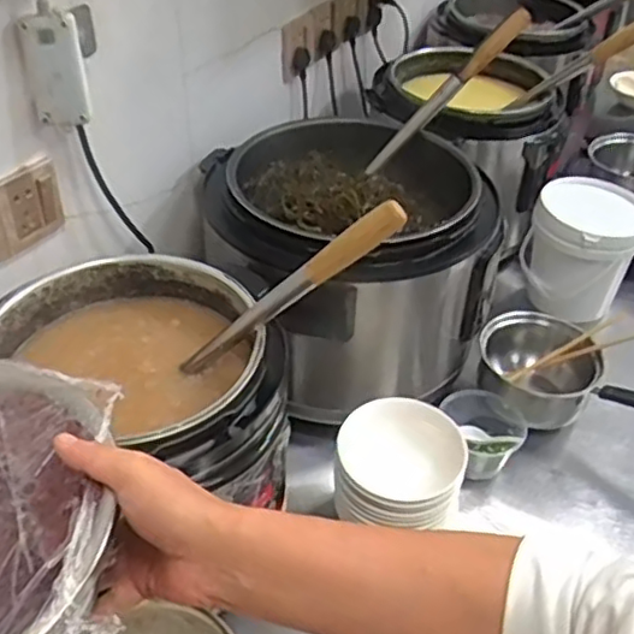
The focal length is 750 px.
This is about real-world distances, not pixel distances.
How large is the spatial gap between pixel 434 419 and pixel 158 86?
57.6 cm

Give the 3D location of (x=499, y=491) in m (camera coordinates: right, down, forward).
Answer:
(0.247, 0.236, 1.013)

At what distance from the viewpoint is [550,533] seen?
100.8 cm

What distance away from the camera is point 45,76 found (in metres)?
0.794

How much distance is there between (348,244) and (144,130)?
462 millimetres

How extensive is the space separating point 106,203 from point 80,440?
1.799 feet

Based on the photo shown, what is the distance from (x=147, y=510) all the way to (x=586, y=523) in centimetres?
73.6

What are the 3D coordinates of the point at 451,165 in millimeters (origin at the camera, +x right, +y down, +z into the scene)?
(201, -226, 1109)

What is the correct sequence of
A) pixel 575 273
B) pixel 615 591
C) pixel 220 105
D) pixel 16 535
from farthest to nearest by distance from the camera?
pixel 575 273 > pixel 220 105 > pixel 16 535 > pixel 615 591

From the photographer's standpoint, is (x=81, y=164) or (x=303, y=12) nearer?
(x=81, y=164)

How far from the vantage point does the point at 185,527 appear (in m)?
0.450

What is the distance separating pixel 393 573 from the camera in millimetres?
442

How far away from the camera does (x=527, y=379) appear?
3.821 ft

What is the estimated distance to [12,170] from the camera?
0.834m

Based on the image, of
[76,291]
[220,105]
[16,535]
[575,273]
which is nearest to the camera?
[16,535]

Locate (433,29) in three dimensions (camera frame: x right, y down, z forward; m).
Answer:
(0.265, -0.653, 1.685)

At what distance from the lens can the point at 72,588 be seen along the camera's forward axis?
0.424 m

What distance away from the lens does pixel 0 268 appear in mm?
859

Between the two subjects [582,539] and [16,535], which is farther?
[582,539]

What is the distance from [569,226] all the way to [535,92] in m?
0.302

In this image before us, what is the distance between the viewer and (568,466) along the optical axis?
1.055 metres

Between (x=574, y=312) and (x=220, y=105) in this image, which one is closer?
(x=220, y=105)

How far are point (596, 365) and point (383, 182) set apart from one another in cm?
42.6
